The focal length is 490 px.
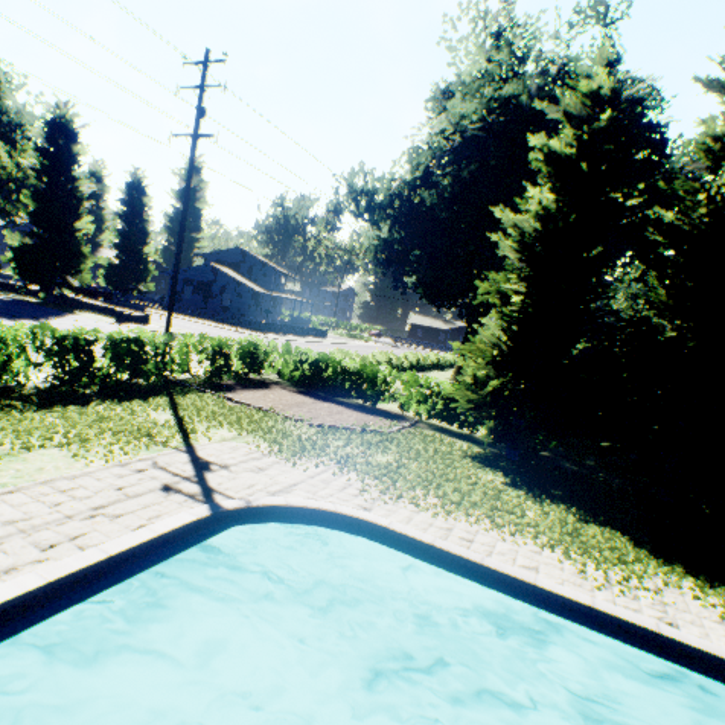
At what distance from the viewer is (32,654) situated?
5.22 meters

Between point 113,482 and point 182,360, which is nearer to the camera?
point 113,482

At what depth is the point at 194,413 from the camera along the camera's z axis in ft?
44.7

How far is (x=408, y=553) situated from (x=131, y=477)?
17.1ft

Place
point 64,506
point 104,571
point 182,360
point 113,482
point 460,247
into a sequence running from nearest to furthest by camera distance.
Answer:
point 104,571, point 64,506, point 113,482, point 182,360, point 460,247

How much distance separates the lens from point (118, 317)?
33261 millimetres

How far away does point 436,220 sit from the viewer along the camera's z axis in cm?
2978

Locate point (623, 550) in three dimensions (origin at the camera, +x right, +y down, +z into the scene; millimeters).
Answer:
(5088, 3720, 10022)

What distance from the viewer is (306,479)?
34.2 feet

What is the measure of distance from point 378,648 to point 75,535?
5780mm

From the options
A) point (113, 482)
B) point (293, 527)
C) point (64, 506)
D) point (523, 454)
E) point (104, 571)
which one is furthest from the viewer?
point (523, 454)

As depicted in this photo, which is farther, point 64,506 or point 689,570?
point 689,570

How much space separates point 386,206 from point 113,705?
30782 mm

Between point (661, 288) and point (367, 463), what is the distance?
34.8ft

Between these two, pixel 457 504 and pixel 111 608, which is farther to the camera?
pixel 457 504

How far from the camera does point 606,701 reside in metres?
7.58

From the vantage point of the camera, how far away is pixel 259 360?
73.5 feet

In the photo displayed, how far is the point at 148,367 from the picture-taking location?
16.8 metres

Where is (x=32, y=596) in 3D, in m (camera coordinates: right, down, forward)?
(-3.70, 2.63, 5.08)

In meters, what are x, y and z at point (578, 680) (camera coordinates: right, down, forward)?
(3.28, 4.90, 7.72)

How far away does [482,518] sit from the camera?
10.2 metres

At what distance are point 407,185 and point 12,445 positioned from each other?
2732cm

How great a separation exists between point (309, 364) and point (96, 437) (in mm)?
11897
